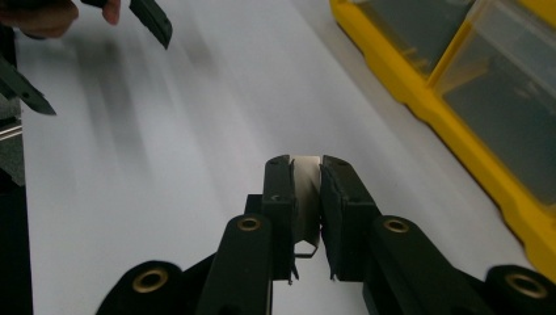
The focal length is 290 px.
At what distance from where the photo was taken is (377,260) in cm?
6.2

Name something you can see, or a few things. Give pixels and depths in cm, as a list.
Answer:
- yellow case [459, 84]: 19.8 cm

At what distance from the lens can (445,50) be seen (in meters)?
0.199

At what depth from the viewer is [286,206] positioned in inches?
2.78

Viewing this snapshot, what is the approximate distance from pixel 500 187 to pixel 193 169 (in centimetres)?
21.9

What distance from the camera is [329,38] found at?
0.953ft

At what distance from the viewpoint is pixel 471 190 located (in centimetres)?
21.0

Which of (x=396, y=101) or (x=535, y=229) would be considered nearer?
(x=535, y=229)

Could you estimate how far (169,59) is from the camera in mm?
284

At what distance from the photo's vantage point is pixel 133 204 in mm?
213

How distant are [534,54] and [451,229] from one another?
0.116 m

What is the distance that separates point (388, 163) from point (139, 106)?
220mm

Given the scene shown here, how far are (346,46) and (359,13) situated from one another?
0.031 meters

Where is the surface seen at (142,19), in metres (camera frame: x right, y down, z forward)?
(-0.105, -0.108, 0.220)

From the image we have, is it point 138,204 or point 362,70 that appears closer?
point 138,204

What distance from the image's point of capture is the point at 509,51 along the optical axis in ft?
0.486

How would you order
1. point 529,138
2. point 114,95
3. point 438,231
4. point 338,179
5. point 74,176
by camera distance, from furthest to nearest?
point 114,95
point 74,176
point 438,231
point 529,138
point 338,179

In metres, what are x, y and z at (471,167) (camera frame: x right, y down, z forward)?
(0.141, 0.007, 0.206)
